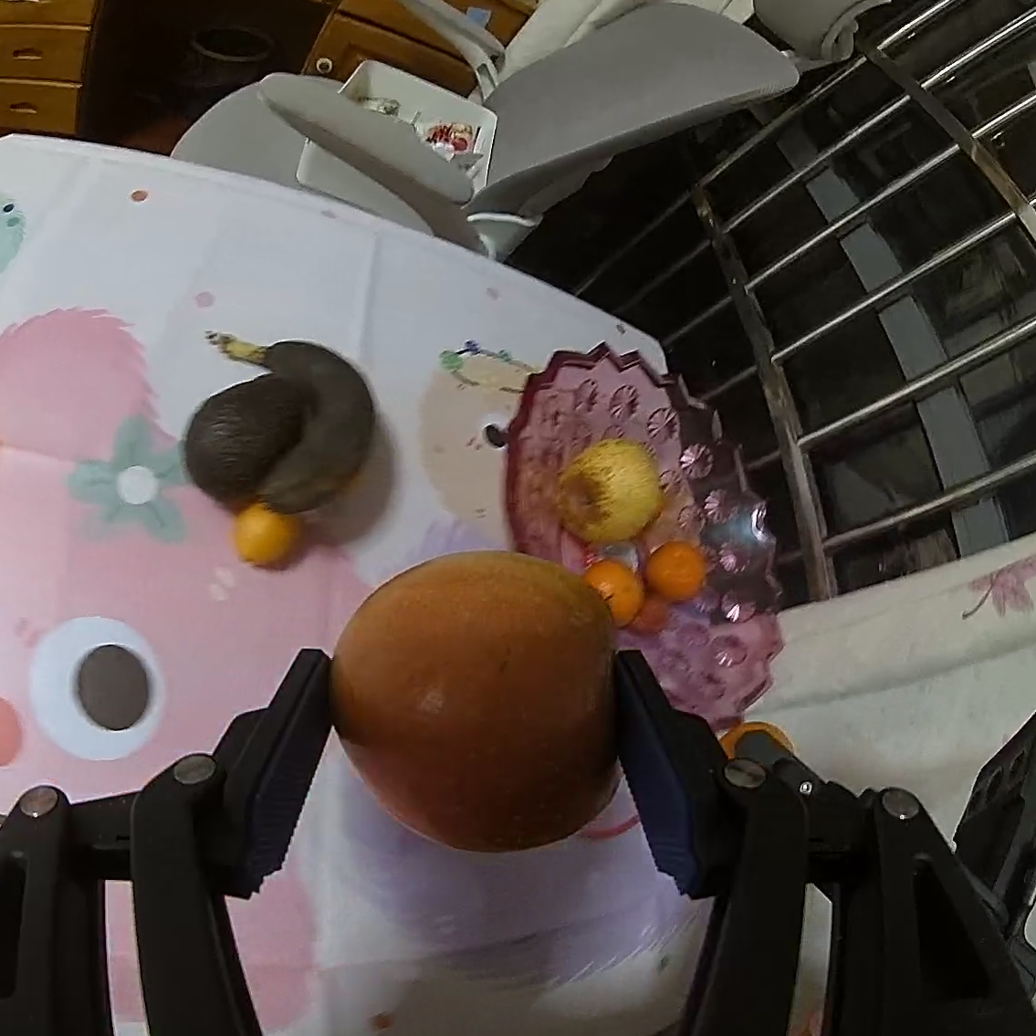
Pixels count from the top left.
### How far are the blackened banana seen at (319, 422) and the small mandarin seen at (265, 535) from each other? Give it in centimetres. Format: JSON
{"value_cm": 6.1}

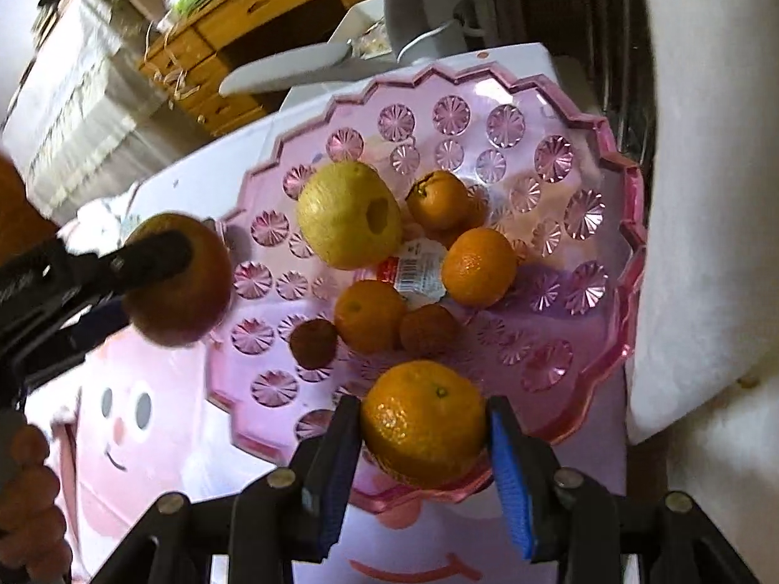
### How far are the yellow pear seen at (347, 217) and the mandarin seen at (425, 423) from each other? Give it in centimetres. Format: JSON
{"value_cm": 14.3}

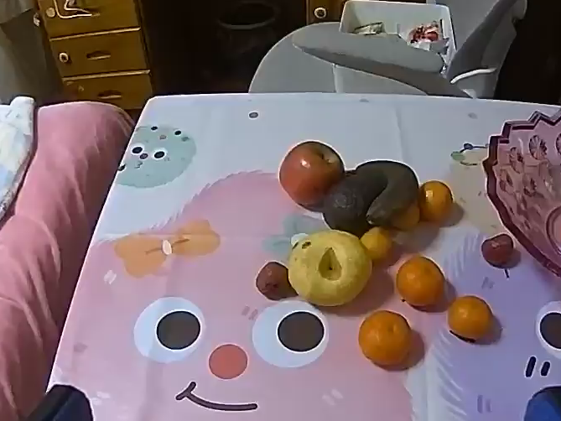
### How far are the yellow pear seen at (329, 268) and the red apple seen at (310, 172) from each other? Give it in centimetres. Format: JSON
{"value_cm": 11.7}

